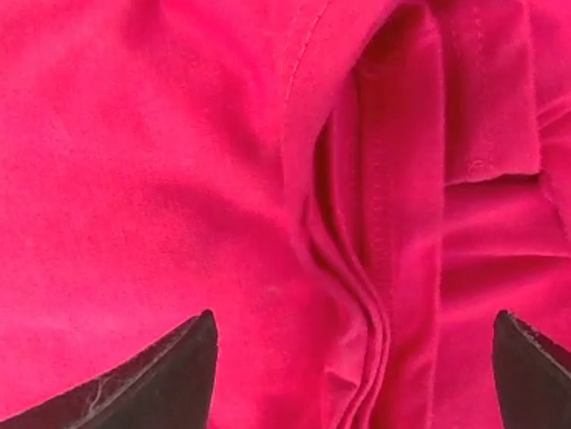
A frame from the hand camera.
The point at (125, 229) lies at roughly 6.4 inches from the camera.
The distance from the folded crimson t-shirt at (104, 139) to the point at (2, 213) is 1.2 inches.
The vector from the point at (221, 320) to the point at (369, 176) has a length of 2.3 inches.
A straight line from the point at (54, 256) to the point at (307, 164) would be 2.8 inches long.
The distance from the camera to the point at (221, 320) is 6.9 inches.
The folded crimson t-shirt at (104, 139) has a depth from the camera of 6.1 inches.
